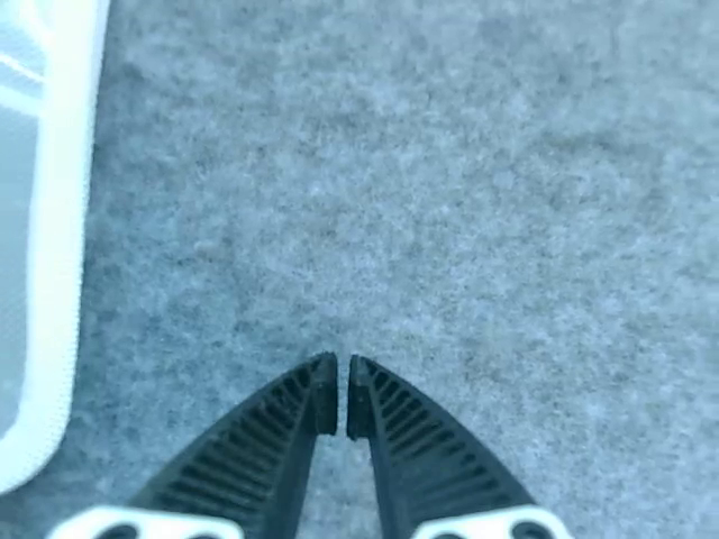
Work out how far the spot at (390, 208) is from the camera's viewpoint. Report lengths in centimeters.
15

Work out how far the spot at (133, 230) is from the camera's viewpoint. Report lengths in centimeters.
15

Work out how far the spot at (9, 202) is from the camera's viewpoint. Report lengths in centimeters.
15

